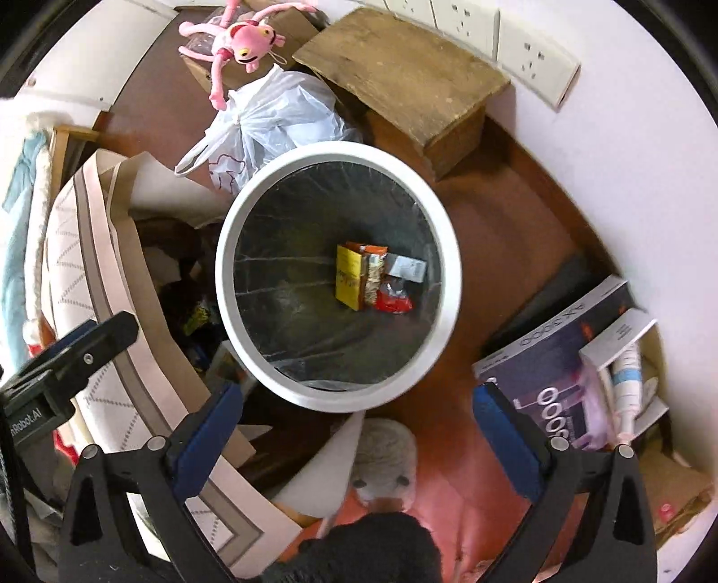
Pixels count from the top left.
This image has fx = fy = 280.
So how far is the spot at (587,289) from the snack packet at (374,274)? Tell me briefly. Around 0.380 meters.
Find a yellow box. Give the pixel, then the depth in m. (348,276), 0.440 meters
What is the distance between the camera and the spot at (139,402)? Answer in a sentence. That's 0.209 meters.
